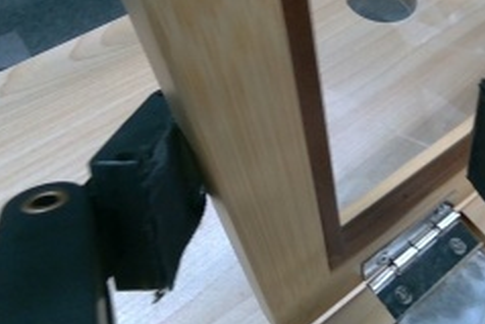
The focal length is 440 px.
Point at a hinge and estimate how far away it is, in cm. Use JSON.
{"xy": [412, 261], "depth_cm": 13.1}
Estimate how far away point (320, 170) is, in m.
0.082
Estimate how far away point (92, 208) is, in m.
0.068
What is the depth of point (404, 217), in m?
0.123
